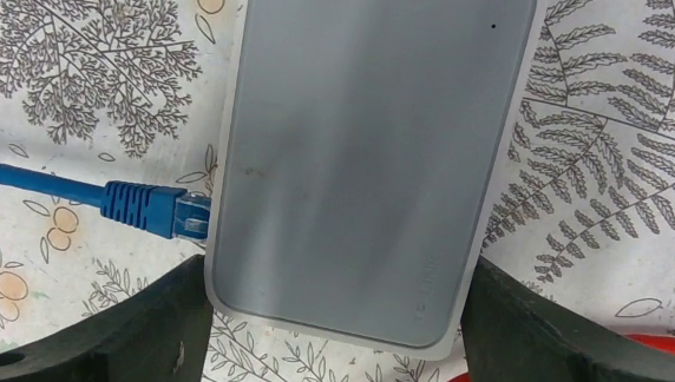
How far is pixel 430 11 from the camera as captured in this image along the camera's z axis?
0.117m

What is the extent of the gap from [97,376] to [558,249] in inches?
4.83

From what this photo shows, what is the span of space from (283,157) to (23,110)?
0.101 meters

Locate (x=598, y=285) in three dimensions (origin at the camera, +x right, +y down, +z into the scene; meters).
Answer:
(0.076, 0.028, 0.146)

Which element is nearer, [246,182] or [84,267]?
[246,182]

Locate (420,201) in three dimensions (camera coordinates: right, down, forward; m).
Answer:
(0.020, 0.003, 0.125)

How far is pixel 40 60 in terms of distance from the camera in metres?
0.163

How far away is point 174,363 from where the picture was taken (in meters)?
0.109

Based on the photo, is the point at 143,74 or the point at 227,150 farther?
the point at 143,74

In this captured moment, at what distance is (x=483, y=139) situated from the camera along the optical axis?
121 millimetres

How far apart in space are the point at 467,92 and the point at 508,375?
0.206ft

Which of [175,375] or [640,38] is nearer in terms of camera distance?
[175,375]

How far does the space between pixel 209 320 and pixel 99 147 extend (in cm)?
7.0

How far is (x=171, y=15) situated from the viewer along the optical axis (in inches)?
6.00

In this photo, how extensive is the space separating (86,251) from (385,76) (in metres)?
0.121

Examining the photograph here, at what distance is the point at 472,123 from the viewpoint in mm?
120

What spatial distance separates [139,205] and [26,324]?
0.272ft

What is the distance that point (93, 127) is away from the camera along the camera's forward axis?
164 millimetres

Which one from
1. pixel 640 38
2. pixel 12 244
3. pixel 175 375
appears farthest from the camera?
pixel 12 244

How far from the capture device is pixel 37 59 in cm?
16.3

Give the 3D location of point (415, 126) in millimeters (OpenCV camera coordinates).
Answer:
(19, -15, 121)

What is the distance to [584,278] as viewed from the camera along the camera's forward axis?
0.146 meters

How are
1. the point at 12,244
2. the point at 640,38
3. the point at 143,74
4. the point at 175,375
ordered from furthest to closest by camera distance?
the point at 12,244 → the point at 143,74 → the point at 640,38 → the point at 175,375
